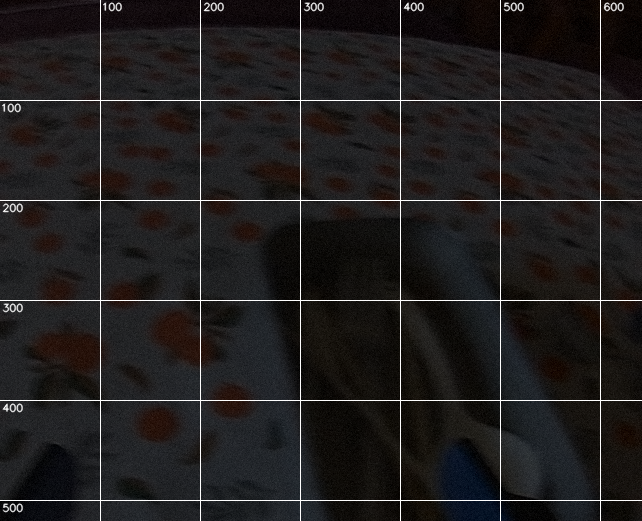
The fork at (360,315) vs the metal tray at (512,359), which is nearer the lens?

The metal tray.

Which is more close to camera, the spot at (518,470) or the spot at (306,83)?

The spot at (518,470).

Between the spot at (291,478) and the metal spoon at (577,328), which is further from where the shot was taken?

The metal spoon at (577,328).

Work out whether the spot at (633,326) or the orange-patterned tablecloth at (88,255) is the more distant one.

The orange-patterned tablecloth at (88,255).

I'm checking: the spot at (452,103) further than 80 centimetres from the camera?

No.

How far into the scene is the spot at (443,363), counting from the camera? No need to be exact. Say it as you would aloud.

Twenty-eight centimetres.

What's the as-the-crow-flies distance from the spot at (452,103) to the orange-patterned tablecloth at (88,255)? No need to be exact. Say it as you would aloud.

Forty-three centimetres.

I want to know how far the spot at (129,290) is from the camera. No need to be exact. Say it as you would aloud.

Thirty-two centimetres.

